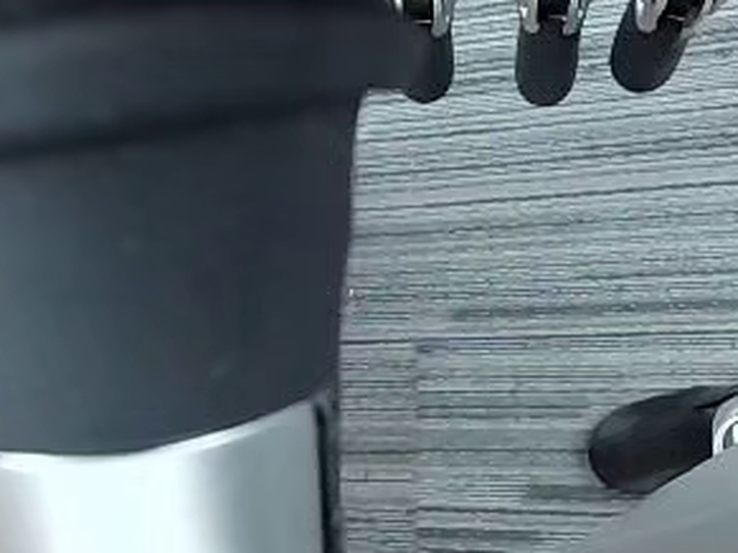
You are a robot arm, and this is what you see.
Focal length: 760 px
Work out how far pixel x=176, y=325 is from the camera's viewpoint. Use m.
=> About 0.056 metres.
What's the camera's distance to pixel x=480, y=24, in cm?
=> About 67.9 centimetres.
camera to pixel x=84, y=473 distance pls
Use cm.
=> About 5.8 centimetres.
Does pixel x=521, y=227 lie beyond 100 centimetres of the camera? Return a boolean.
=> False
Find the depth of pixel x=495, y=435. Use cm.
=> About 60.6 centimetres.
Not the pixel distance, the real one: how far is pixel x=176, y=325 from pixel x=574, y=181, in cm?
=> About 60.0 centimetres.
